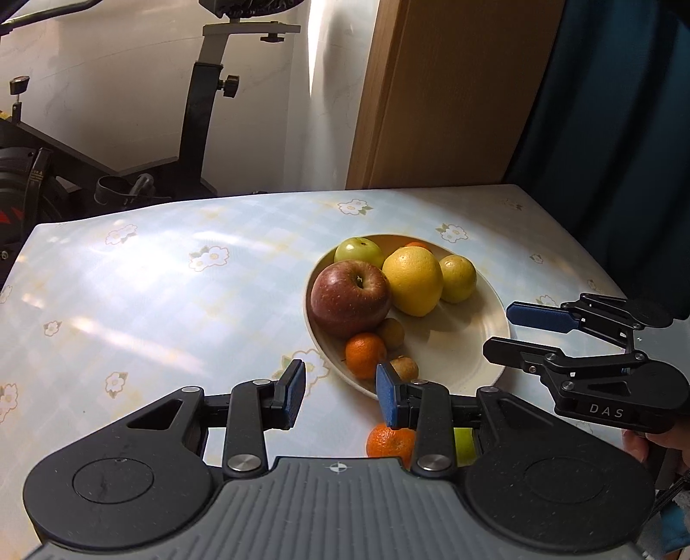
How far away does the point at 289,243 sit from the point where this was shot?
a) 353 millimetres b) 767 millimetres c) 1665 millimetres d) 162 millimetres
-> a) 353 millimetres
Find the depth of the green apple at 359,250.
a) 450 millimetres b) 291 millimetres
-> b) 291 millimetres
From this vantage point, how far off is the point at 227,191?
a) 290 millimetres b) 548 millimetres c) 1033 millimetres
-> c) 1033 millimetres
Tell me the distance between the flowered tablecloth at 151,293 and the green apple at 359,250.
a) 140 millimetres b) 208 millimetres
-> b) 208 millimetres
